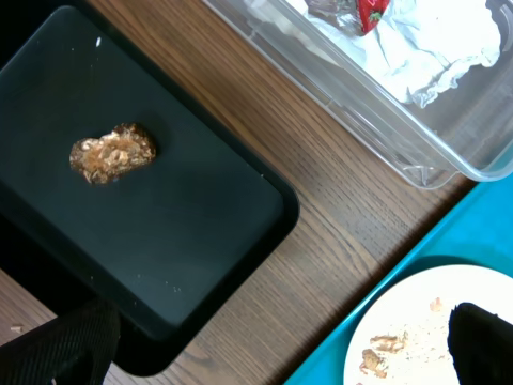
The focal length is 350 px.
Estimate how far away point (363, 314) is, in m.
0.303
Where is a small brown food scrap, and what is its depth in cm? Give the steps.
Location: (107, 156)
Edges: (73, 169), (150, 139)
Apparent size = √((150 − 73)² + (169 − 139)²) = 83 px
Actual size ≈ 6.6 cm
Depth = focal length × actual size / apparent size = 350 × 6.6 / 83 = 27.8 cm
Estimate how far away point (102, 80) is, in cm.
28.7
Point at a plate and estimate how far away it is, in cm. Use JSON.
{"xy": [408, 314], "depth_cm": 29.6}
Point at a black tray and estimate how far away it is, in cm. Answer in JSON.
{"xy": [152, 241], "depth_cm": 29.4}
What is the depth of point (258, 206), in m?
0.296
